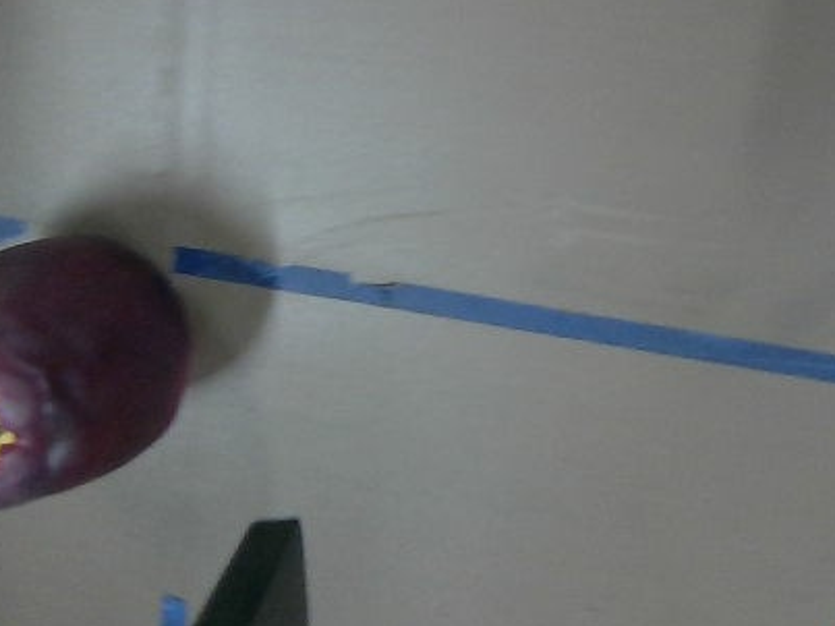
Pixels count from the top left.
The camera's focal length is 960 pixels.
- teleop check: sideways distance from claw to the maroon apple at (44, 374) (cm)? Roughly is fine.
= left by 14
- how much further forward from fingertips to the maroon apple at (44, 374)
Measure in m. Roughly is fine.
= 0.10
